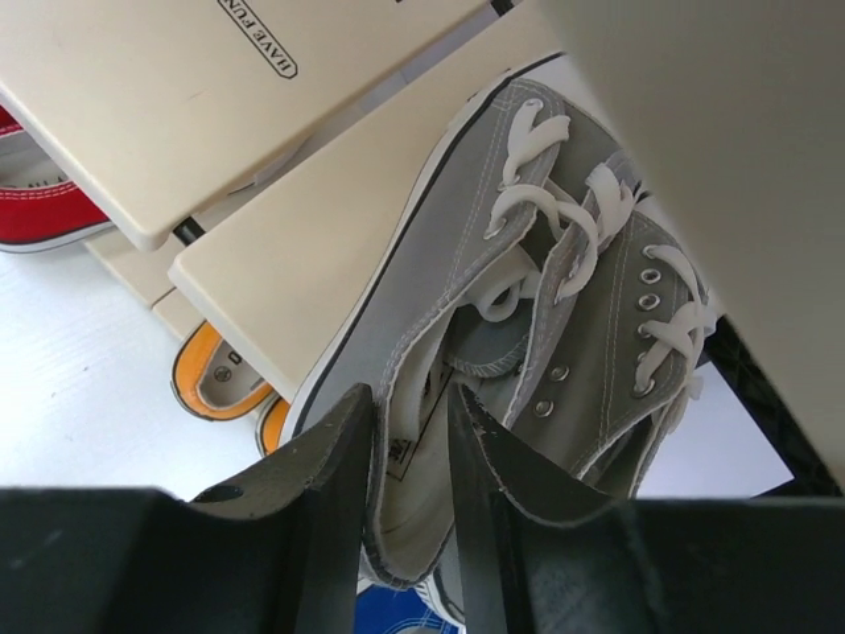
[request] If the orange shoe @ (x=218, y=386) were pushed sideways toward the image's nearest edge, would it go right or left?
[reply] left
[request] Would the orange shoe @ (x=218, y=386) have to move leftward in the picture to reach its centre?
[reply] no
